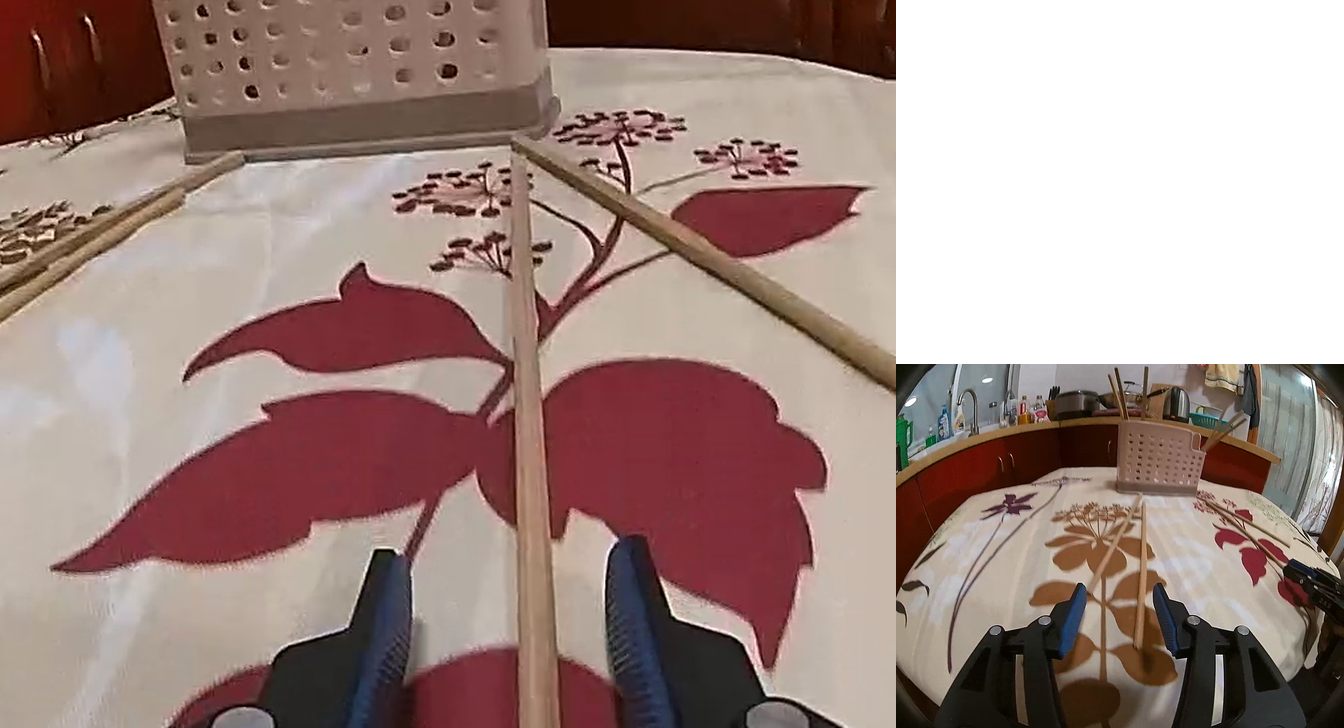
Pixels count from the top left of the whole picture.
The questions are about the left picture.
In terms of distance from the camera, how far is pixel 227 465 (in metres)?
0.179

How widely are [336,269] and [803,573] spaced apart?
17.4 centimetres

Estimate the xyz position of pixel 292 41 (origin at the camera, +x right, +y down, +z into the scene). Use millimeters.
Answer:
(-70, -141, 333)

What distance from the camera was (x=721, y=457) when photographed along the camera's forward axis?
6.18 inches

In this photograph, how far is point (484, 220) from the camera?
273 millimetres

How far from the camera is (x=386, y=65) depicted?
33.0cm

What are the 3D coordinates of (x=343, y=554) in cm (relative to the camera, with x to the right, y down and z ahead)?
(-2.0, 3.6, 15.1)

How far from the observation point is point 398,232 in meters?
0.272

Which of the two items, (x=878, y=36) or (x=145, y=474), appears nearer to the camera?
(x=145, y=474)

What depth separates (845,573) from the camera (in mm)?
126

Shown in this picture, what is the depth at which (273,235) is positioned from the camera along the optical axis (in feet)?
0.951

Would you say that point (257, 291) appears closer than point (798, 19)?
Yes

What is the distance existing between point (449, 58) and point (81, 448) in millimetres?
219

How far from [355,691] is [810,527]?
9.2cm

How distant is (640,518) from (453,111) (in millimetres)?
236

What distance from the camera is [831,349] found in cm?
18.2

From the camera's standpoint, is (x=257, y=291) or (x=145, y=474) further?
(x=257, y=291)
